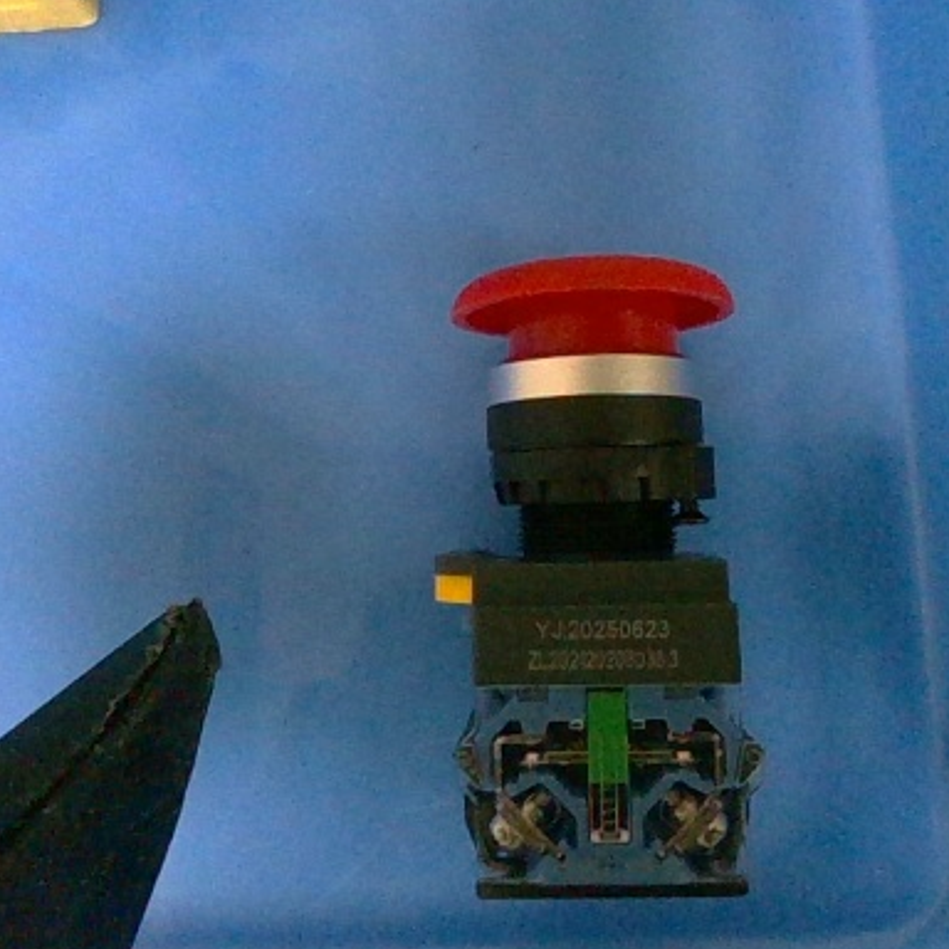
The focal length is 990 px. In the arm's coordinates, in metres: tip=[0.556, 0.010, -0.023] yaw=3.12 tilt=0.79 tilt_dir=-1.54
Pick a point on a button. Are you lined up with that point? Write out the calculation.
Button: at (589, 619)
Spot straight below the gripper: (587, 623)
Gap right in the picture ≈ 0.001 m
Gap up in the picture ≈ 0.000 m
Picture right, in the arm's axes = (cos(yaw), sin(yaw)) = (cos(3.12), sin(3.12)) = (-1.000, 0.022)
Picture up, in the arm's axes = (-sin(yaw), cos(yaw)) = (-0.022, -1.000)
Move = gap right × picture right + gap up × picture up = 0.001 × (-1.000, 0.022) + 0.000 × (-0.022, -1.000) = (-0.001, 0.000) m
Goal = tip + move = (0.556, 0.010) + (-0.001, 0.000) = (0.555, 0.010) m
Length of the move = √((-0.001)² + 0.000²) = 0.001 m
Lined up (within 0.02 m)? 0.001 < 0.02, so yes
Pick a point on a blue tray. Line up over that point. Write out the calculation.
Blue tray: at (216, 421)
Spot straight below the gripper: (587, 623)
Gap right in the picture ≈ -0.057 m
Gap up in the picture ≈ 0.032 m
Picture right, in the arm's axes = (cos(yaw), sin(yaw)) = (cos(3.12), sin(3.12)) = (-1.000, 0.022)
Picture up, in the arm's axes = (-sin(yaw), cos(yaw)) = (-0.022, -1.000)
Move = gap right × picture right + gap up × picture up = -0.057 × (-1.000, 0.022) + 0.032 × (-0.022, -1.000) = (0.056, -0.033) m
Goal = tip + move = (0.556, 0.010) + (0.056, -0.033) = (0.612, -0.023) m
Length of the move = √(0.056² + (-0.033)²) = 0.065 m
Lined up before moving (within 0.02 m)? 0.065 ≥ 0.02, so no
